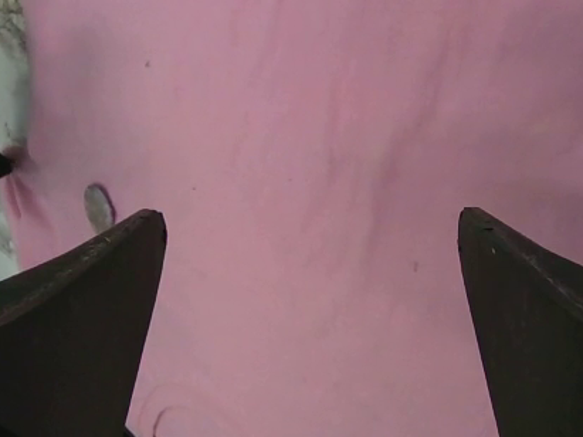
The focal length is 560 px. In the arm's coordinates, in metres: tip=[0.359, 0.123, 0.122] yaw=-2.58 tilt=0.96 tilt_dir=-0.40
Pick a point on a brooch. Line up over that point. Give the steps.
Brooch: at (97, 205)
Spot straight below the gripper: (478, 168)
Gap right in the picture ≈ -0.316 m
Gap up in the picture ≈ -0.060 m
Picture right, in the arm's axes = (cos(yaw), sin(yaw)) = (cos(-2.58), sin(-2.58)) = (-0.846, -0.533)
Picture up, in the arm's axes = (-sin(yaw), cos(yaw)) = (0.533, -0.846)
Move = gap right · picture right + gap up · picture up = -0.316 · (-0.846, -0.533) + (-0.060) · (0.533, -0.846) = (0.235, 0.219) m
Goal = tip + move = (0.359, 0.123) + (0.235, 0.219) = (0.594, 0.342) m
Distance to move = √(0.235² + 0.219²) = 0.321 m
Lined up before moving (within 0.02 m)? 0.321 ≥ 0.02, so no
